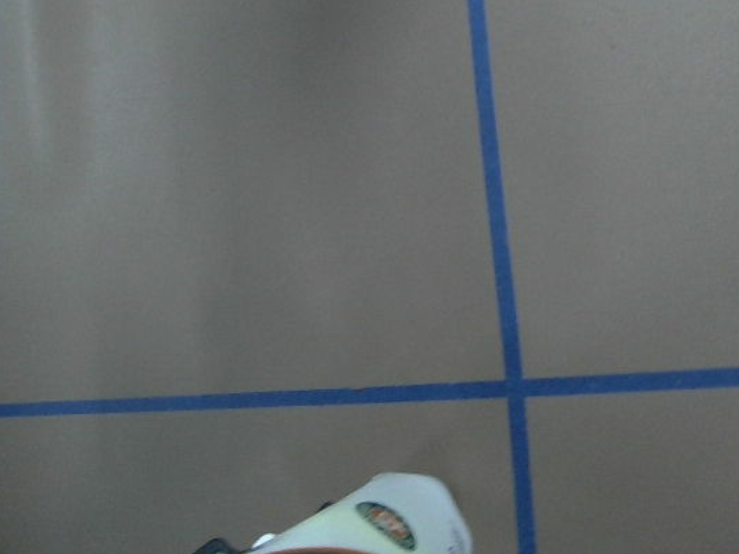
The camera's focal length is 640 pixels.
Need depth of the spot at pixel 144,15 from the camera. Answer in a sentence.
The distance between the lens and the spot at pixel 144,15 is 0.472 metres.
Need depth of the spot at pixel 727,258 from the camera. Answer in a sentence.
The distance between the lens and the spot at pixel 727,258 is 0.345 metres.
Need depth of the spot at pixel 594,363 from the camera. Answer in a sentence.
The distance between the lens and the spot at pixel 594,363 is 0.363 metres.
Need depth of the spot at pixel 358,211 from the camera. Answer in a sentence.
The distance between the lens and the spot at pixel 358,211 is 0.412 metres.
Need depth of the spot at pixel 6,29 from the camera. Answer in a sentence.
The distance between the lens and the spot at pixel 6,29 is 0.515 metres.
